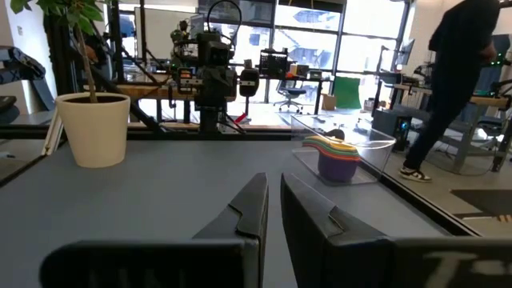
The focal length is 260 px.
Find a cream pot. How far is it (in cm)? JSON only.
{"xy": [94, 127], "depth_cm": 46.7}
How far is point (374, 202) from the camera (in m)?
0.47
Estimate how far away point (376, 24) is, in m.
4.83
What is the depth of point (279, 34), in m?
4.62
